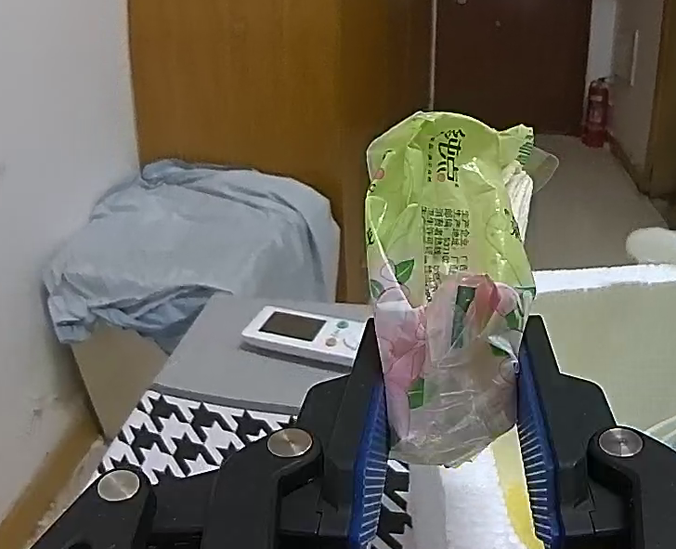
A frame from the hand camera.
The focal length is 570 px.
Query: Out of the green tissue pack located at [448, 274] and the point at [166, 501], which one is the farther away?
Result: the green tissue pack located at [448, 274]
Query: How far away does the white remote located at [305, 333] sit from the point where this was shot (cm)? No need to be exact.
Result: approximately 48cm
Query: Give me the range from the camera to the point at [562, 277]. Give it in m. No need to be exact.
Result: approximately 0.25m
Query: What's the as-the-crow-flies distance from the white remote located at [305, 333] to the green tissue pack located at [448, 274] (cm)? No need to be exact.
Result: approximately 37cm
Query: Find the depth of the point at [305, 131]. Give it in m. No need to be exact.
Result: approximately 1.35m
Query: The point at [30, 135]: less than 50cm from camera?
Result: no
